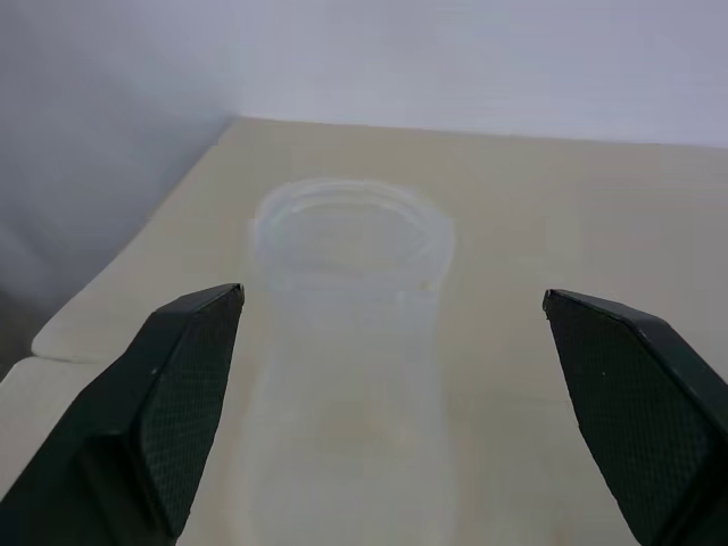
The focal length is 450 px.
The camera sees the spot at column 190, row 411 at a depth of 7 centimetres.
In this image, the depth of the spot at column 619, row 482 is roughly 7 centimetres.
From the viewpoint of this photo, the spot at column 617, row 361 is 7 centimetres away.
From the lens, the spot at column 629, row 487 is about 7 centimetres away.
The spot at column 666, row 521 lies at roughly 6 centimetres from the camera.
